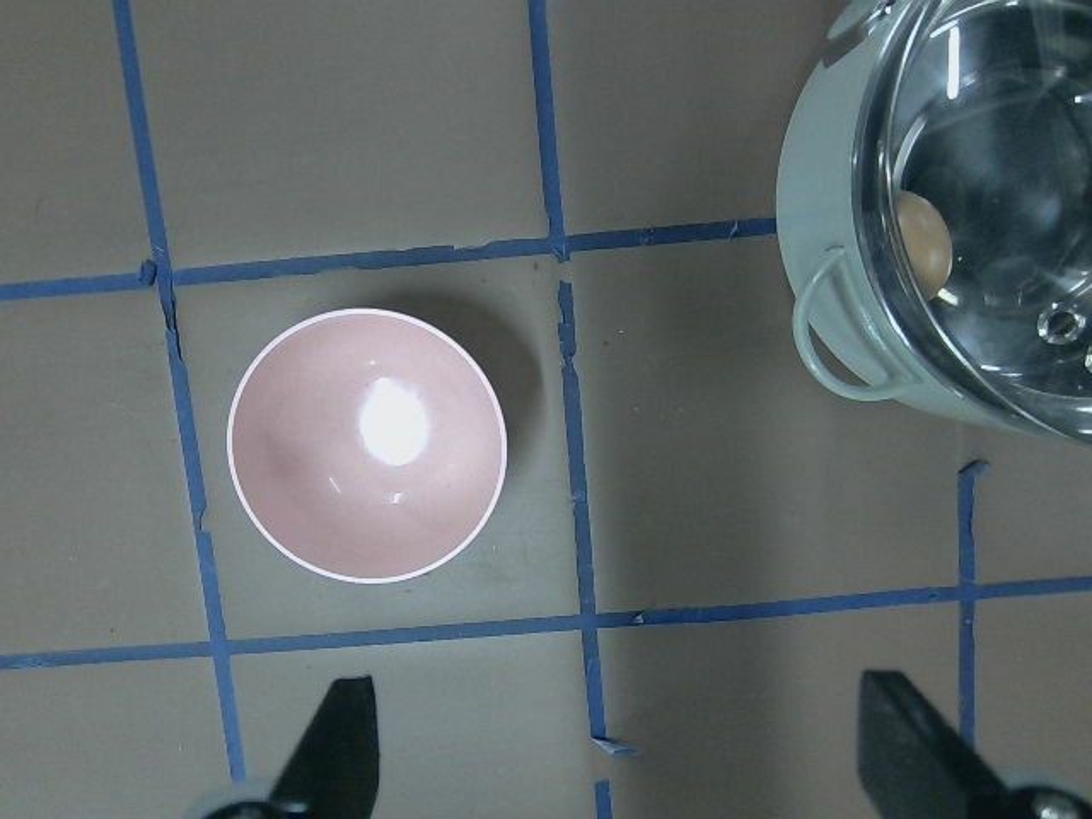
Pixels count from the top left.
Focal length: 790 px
[request] For a 30 cm opening, is the bowl narrow enough? Yes or no?
[reply] yes
[request] What distance separates the bowl from the camera (centimeters)? Digits only.
[reply] 48.3
[request] What is the distance between the camera and the egg (centimeters)? Digits only.
[reply] 38.5
